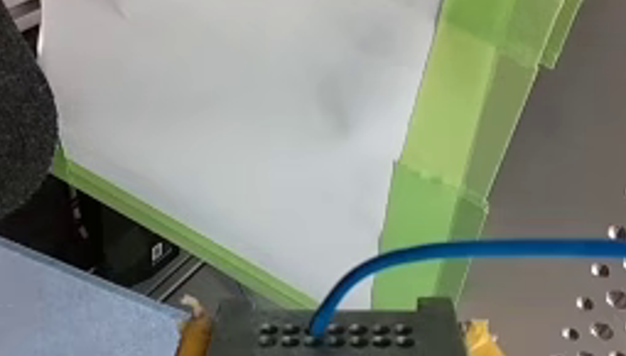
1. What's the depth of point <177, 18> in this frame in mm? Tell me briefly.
In camera coordinates, point <177, 18> has a depth of 362mm.
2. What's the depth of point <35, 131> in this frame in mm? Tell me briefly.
In camera coordinates, point <35, 131> has a depth of 473mm.
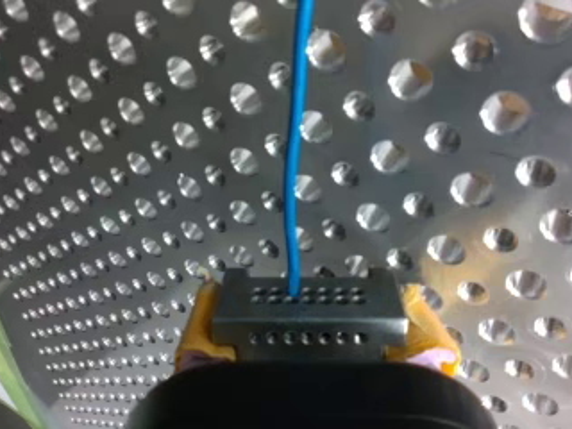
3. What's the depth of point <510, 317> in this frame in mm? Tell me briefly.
In camera coordinates, point <510, 317> has a depth of 136mm.
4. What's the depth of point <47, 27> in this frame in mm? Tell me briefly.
In camera coordinates, point <47, 27> has a depth of 161mm.
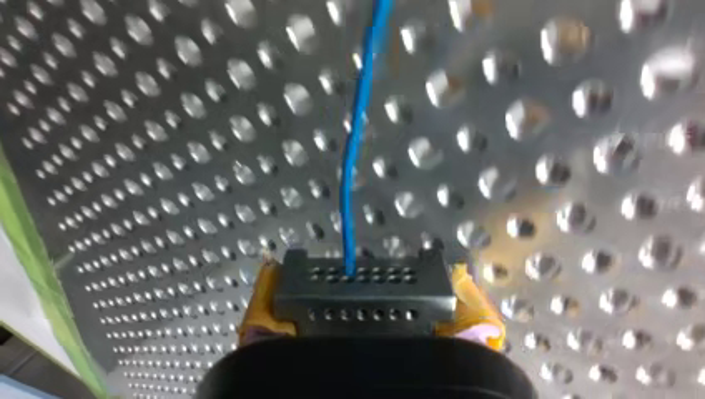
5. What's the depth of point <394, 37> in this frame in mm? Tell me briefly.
In camera coordinates, point <394, 37> has a depth of 117mm.
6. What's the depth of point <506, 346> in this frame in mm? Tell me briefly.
In camera coordinates, point <506, 346> has a depth of 162mm.
